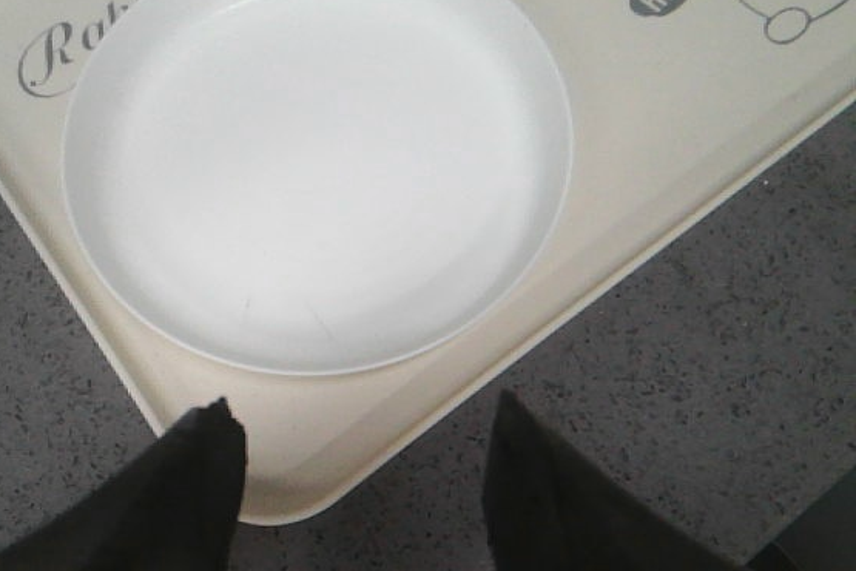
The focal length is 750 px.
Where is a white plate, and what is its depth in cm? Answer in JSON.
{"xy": [320, 142], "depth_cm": 29.5}
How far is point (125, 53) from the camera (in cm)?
29.6
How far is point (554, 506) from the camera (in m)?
0.095
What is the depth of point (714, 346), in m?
0.261
